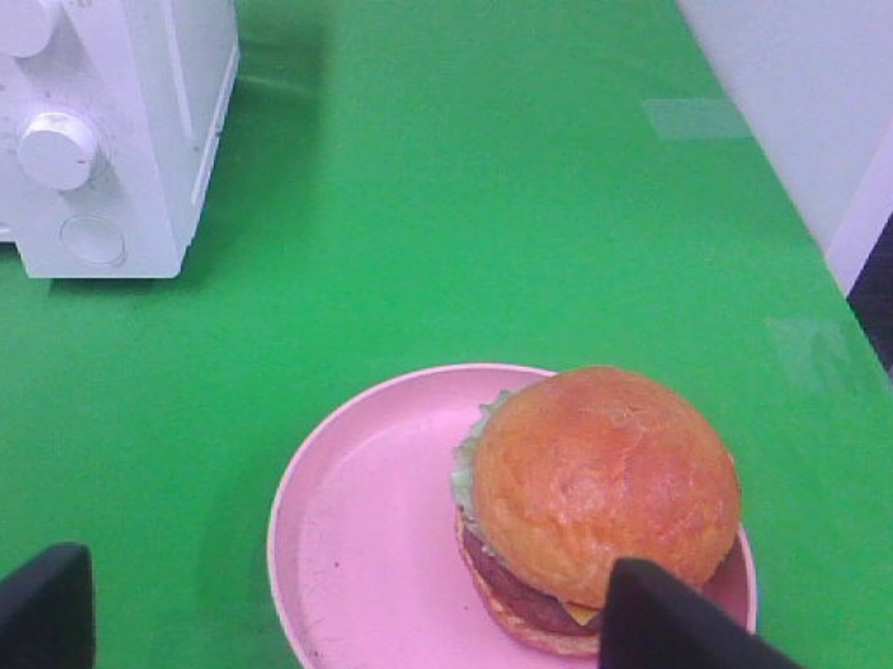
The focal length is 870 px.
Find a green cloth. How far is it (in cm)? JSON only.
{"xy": [450, 183], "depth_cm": 60.1}
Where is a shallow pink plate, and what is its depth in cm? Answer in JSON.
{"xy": [388, 626], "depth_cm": 37.4}
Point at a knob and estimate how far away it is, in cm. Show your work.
Position in the image: (56, 148)
Edges: (43, 182), (75, 117)
Size in pixels = √((75 - 43)² + (182 - 117)²) = 72 px
Actual size ≈ 3.7 cm
Distance from the camera = focal length × actual size / size in pixels = 870 × 3.7 / 72 = 44.7 cm
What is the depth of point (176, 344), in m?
0.500
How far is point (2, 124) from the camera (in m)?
0.446
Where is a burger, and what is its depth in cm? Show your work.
Position in the image: (589, 468)
Edges: (471, 571), (707, 424)
Size in pixels = √((707 - 471)² + (571 - 424)²) = 278 px
Actual size ≈ 11.0 cm
Distance from the camera = focal length × actual size / size in pixels = 870 × 11.0 / 278 = 34.4 cm
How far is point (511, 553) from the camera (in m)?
0.326
